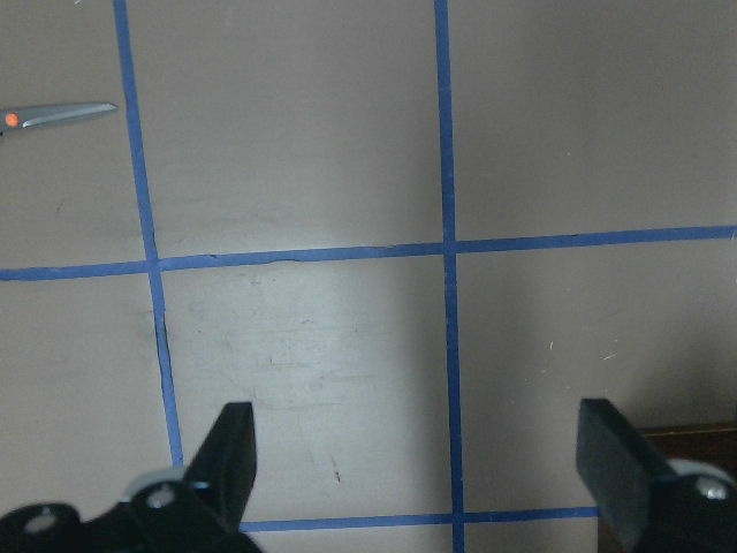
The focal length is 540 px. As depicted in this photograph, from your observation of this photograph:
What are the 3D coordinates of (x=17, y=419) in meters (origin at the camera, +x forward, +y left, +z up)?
(0.462, 0.311, -0.125)

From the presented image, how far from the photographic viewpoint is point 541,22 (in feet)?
1.312

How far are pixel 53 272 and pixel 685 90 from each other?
0.518m

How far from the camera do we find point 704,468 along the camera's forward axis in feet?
1.415

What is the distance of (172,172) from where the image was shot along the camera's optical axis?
42.4 centimetres

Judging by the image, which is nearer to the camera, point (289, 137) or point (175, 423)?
point (289, 137)

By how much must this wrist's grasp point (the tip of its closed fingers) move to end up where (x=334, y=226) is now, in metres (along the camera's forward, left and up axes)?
(0.270, 0.046, 0.077)

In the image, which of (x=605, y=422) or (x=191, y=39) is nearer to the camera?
(x=605, y=422)

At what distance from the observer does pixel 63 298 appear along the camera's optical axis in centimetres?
44.3

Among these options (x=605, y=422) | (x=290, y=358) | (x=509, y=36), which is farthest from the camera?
(x=290, y=358)

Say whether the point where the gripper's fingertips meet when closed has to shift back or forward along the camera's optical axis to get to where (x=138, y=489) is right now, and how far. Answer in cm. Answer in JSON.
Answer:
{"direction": "back", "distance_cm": 6.1}

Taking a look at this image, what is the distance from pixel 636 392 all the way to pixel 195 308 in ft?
1.218

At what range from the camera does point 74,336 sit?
448 mm

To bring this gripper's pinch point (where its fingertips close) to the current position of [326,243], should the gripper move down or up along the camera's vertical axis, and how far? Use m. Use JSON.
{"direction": "up", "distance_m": 0.064}

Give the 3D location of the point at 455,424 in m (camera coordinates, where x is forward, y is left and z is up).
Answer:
(0.455, -0.065, -0.127)

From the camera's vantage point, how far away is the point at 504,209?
1.390ft

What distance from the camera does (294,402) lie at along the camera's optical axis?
45.4 cm

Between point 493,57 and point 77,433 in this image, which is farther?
point 77,433

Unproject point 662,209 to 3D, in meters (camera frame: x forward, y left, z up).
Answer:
(0.421, -0.223, 0.052)

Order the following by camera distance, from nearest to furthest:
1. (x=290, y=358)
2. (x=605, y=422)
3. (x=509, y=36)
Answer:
1. (x=605, y=422)
2. (x=509, y=36)
3. (x=290, y=358)

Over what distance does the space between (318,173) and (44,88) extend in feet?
0.727

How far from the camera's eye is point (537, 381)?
1.467 feet

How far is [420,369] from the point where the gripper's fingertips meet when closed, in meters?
0.292

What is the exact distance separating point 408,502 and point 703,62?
42.4 centimetres

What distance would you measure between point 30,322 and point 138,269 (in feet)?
0.344

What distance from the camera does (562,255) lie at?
0.429 metres

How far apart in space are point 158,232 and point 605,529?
0.456 m
